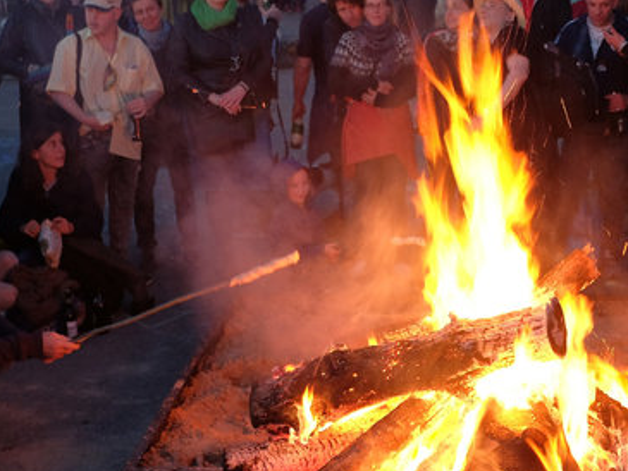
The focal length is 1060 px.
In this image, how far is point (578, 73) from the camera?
7.23 metres

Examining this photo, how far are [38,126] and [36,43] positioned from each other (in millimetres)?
1141

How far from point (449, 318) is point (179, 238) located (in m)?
4.12

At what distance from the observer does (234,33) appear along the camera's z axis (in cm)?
817

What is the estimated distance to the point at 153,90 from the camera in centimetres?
780

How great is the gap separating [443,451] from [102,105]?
14.3ft

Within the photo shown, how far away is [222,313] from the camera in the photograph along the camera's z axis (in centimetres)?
712

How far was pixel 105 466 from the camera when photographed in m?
5.21

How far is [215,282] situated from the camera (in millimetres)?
7850

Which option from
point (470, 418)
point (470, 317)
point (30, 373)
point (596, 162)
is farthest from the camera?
point (596, 162)

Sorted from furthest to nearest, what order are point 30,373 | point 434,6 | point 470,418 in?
point 434,6 → point 30,373 → point 470,418

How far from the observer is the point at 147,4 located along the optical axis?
834 centimetres

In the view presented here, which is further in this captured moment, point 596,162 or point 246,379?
point 596,162

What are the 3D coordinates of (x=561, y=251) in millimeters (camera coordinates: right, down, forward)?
(1831, 121, 7722)

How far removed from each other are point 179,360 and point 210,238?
7.49 feet

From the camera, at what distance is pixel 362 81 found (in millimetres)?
7737

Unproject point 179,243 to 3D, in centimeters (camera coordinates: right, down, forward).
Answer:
(-109, 6, 880)

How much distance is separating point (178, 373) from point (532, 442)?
2.88 meters

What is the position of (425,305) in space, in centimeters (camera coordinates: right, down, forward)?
(74, 46, 691)

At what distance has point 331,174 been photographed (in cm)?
919

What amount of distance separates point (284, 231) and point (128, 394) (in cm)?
248

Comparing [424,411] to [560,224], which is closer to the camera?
[424,411]

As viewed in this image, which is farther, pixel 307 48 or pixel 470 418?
pixel 307 48
